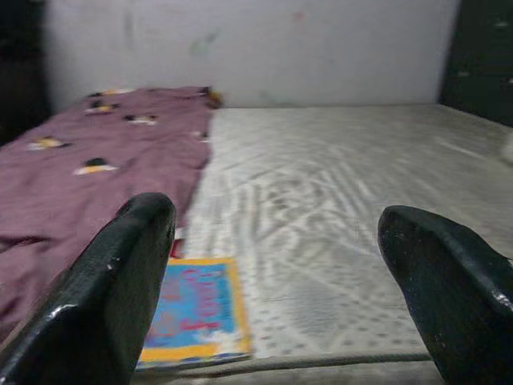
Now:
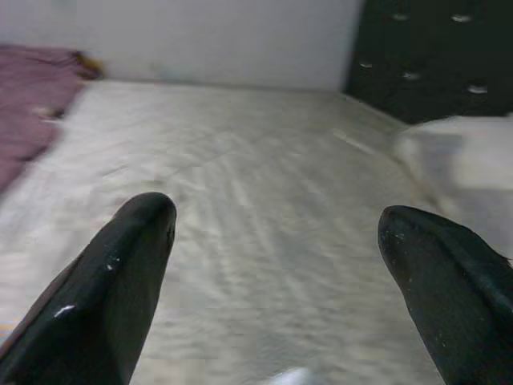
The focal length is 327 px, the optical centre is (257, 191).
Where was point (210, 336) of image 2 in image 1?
[369, 277]
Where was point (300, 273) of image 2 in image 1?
hidden
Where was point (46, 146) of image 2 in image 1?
[207, 158]
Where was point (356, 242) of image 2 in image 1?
[473, 225]
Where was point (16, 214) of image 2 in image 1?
[209, 202]
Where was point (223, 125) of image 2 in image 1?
[333, 138]
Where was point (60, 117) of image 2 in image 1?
[207, 138]
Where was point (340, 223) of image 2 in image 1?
[455, 211]
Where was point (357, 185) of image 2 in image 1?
[466, 183]
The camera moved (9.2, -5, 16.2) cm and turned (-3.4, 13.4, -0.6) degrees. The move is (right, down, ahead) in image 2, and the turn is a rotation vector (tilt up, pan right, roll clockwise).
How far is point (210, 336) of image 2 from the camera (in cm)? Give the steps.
Same point in image 1: (369, 277)
Lens distortion: small
With the camera's turn undone = (369, 277) rotated by (3.4, -13.4, 0.6) degrees = (287, 254)
Parallax in y = 254 − 336 = -82 px
Pixels from centre = 254 − 191 = 63 px
Depth = (focal length × move down − pixels from centre × move ahead) / parallax = (327 × (-5) − 63 × 16.2) / (-82) = (-1635 − 1020.6) / (-82) = -2655.6 / (-82) = 32.4 cm
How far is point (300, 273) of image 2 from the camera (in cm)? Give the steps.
Same point in image 1: hidden, so can't triangulate
Estimated depth ≈ 41.4 cm
